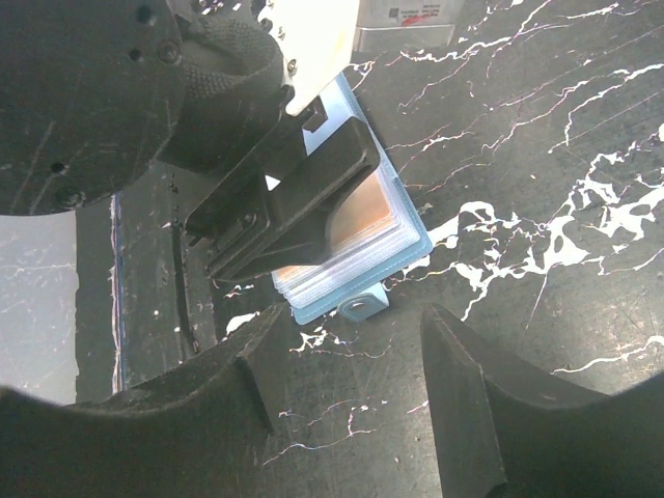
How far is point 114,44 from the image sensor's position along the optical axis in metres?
0.08

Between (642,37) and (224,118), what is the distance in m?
0.24

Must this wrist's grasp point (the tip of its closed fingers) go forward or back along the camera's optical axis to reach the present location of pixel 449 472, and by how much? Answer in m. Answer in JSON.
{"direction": "back", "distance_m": 0.049}

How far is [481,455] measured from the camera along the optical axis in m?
0.07

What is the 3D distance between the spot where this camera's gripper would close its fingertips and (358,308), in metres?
0.13

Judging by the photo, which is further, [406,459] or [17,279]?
[17,279]

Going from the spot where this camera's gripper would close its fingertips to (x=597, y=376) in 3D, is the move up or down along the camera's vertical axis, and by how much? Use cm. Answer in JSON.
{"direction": "down", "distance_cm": 4.2}

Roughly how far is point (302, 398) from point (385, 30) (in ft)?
0.72

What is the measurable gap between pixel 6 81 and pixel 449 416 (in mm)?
105

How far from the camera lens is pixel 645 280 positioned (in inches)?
8.34

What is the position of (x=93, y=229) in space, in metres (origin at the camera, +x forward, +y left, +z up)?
(0.447, 0.229, 0.018)

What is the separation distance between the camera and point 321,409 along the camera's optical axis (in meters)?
0.28

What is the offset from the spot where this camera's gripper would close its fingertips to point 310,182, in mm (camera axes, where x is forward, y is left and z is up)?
(32, 16, 47)

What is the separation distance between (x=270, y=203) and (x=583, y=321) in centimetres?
16.7

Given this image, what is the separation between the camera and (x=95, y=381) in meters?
0.39

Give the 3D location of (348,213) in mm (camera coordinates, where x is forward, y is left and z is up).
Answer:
(283, -11, 22)

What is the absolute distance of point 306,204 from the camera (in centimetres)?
18.1

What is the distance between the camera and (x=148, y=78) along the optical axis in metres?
0.09

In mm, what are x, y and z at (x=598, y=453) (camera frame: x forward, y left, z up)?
(43, -27, -21)

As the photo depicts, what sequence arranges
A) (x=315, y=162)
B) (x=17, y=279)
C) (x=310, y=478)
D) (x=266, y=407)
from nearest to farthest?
(x=266, y=407), (x=315, y=162), (x=310, y=478), (x=17, y=279)

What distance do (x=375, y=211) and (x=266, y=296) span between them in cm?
10.6

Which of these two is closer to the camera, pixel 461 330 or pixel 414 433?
pixel 461 330

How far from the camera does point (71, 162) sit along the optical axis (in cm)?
8.6

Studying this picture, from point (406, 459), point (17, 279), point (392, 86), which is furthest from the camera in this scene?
point (17, 279)

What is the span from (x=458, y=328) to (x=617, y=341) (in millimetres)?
149

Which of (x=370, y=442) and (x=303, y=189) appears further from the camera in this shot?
(x=370, y=442)

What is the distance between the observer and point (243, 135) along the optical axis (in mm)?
177
